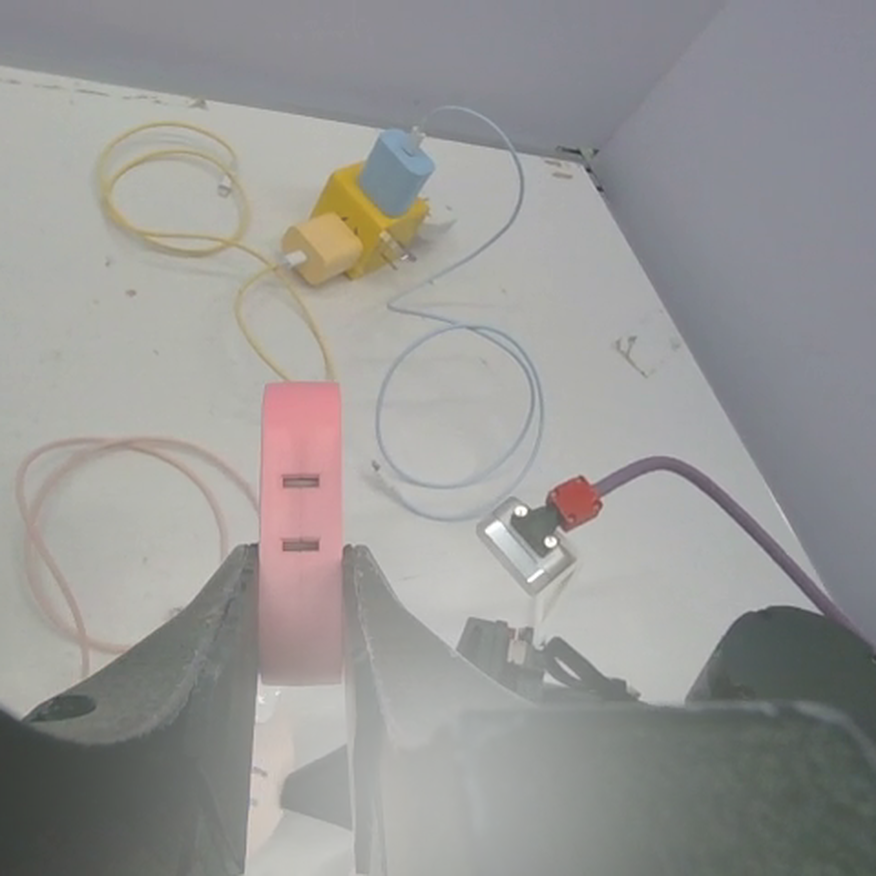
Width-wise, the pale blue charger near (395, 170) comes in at 2 inches.
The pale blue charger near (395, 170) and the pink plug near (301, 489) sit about 16 inches from each other.
